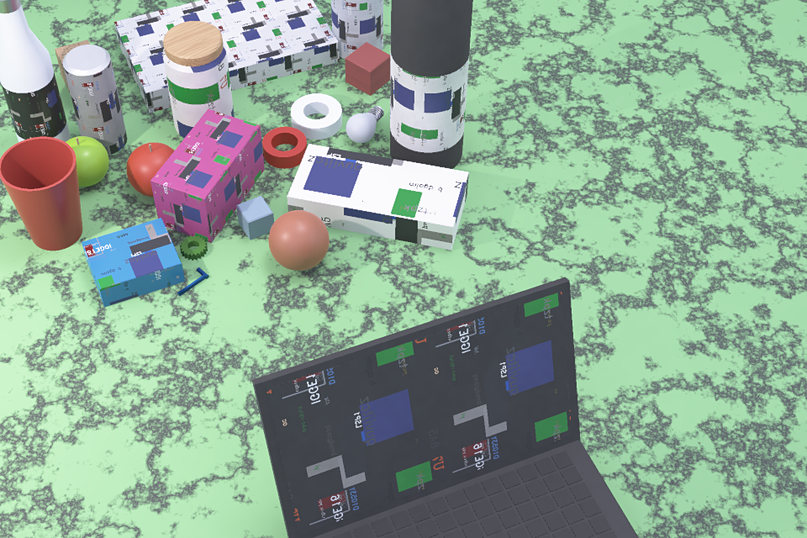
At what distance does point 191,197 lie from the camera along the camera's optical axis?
4.482 ft

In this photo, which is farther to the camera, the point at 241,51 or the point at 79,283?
the point at 241,51

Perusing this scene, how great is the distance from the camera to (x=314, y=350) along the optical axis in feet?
4.323

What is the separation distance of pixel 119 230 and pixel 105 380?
182mm

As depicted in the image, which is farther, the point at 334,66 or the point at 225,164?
the point at 334,66

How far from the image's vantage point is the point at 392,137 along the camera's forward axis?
147.8 centimetres

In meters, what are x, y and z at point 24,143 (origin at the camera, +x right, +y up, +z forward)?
(-0.412, 0.137, 1.360)

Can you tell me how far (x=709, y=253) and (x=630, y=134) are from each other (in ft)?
0.672

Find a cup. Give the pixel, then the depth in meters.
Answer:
(50,204), 1.336 meters

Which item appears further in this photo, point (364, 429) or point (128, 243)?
point (128, 243)

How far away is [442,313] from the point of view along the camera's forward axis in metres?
1.352

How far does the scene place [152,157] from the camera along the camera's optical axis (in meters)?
1.419

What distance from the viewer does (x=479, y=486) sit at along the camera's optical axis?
1.200 metres

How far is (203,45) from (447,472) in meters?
0.574

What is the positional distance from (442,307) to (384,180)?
170 mm

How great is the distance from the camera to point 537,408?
1.198m

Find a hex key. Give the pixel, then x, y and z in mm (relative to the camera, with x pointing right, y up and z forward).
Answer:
(194, 282), at (-229, -15, 1369)

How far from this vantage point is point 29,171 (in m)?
1.384

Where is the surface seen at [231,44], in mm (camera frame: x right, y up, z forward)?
(-218, 285, 1586)
